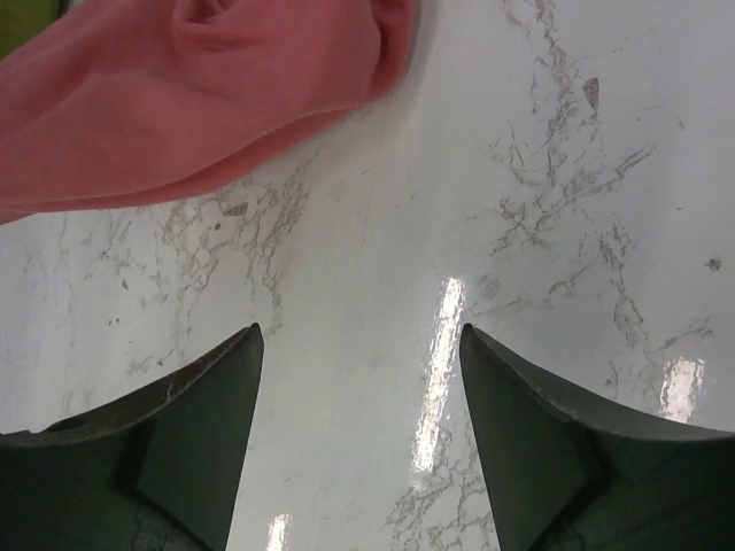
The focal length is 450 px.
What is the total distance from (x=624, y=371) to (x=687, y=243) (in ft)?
0.205

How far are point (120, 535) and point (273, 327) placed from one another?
244 millimetres

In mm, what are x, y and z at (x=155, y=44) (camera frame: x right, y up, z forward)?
(-130, 144, 275)

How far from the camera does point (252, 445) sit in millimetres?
318

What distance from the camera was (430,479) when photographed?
9.85 inches

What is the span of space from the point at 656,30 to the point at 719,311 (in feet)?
0.421

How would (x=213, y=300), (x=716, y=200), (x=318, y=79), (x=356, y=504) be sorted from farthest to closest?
1. (x=213, y=300)
2. (x=356, y=504)
3. (x=318, y=79)
4. (x=716, y=200)

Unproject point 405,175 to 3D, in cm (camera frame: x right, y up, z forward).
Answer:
(2.4, 5.9, 26.2)

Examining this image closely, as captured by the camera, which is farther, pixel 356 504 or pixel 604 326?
pixel 356 504

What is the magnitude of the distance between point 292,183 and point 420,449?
18.8 cm

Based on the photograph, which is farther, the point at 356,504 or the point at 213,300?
the point at 213,300

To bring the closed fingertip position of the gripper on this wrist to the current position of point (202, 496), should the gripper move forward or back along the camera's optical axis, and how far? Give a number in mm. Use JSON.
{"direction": "back", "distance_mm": 54}

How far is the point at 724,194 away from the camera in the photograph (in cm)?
18.7

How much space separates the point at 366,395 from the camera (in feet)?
0.891

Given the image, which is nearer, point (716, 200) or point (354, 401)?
point (716, 200)

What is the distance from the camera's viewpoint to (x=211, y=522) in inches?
3.98

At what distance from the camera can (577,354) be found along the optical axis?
8.44 inches

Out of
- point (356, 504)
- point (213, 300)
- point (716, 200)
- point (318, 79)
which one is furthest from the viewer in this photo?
point (213, 300)

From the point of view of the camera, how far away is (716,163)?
189 mm

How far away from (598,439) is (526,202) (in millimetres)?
182

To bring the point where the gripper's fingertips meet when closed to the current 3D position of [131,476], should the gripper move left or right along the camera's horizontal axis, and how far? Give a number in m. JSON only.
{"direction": "left", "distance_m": 0.034}

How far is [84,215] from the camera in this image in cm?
43.5

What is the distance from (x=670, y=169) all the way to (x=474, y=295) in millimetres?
105

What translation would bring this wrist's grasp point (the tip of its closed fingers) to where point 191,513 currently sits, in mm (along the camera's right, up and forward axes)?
(-33, -27, -59)

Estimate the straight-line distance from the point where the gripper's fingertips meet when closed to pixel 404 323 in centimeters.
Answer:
11.4

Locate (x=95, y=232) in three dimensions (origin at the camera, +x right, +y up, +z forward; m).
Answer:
(-0.257, 0.042, 0.425)

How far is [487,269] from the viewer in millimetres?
237
